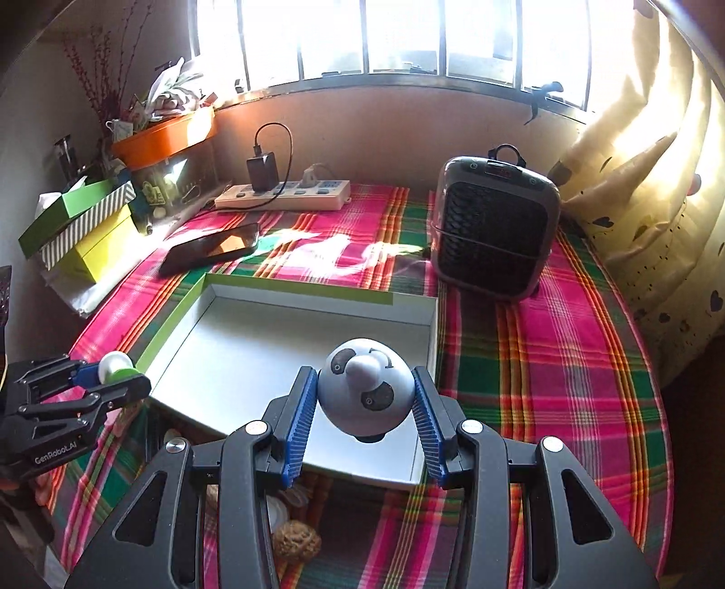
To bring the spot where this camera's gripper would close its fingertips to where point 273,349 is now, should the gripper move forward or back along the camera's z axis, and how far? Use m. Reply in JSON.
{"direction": "forward", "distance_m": 0.107}

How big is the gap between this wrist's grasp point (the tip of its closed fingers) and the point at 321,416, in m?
0.083

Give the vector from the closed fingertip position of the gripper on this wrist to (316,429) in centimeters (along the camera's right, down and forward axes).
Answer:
(-3.3, 5.3, 5.5)

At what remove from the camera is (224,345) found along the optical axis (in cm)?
24.0

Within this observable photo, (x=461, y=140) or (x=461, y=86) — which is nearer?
(x=461, y=86)

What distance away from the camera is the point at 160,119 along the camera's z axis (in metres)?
0.345

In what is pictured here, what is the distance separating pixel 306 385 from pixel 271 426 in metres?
0.027

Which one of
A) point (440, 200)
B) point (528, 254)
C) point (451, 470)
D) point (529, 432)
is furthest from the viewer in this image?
point (440, 200)

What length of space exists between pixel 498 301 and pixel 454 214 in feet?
0.337

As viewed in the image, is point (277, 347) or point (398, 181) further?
point (398, 181)

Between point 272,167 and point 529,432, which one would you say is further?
point 272,167

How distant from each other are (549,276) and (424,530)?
1.020 ft

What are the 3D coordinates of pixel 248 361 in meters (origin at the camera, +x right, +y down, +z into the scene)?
(-0.098, 0.050, 0.228)

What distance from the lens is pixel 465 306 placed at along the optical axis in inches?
10.34

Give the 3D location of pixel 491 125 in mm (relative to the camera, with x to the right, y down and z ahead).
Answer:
(229, -310, 372)

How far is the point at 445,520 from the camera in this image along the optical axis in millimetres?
132

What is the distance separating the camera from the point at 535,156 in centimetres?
37.5

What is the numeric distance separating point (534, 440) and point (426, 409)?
0.488 feet

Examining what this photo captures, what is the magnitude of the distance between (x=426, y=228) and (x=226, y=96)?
0.568 m

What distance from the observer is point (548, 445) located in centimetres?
6.0

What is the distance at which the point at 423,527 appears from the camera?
0.131 metres

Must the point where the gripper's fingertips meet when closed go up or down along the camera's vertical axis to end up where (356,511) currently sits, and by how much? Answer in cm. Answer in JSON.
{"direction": "down", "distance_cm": 9.6}

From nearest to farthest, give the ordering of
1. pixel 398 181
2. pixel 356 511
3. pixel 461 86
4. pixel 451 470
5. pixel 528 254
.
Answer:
pixel 451 470 < pixel 356 511 < pixel 528 254 < pixel 461 86 < pixel 398 181

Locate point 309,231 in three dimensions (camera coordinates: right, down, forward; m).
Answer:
(-0.071, -0.102, 0.379)

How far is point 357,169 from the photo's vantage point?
514mm

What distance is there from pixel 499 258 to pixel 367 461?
0.655 feet

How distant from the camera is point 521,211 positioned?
193 mm
